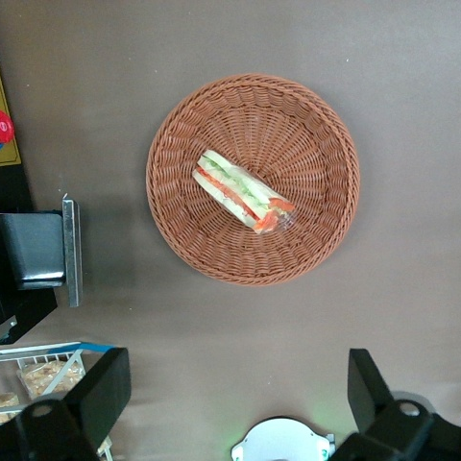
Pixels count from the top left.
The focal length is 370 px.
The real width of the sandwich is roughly 5.3 cm.
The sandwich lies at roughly 47.0 cm from the camera.
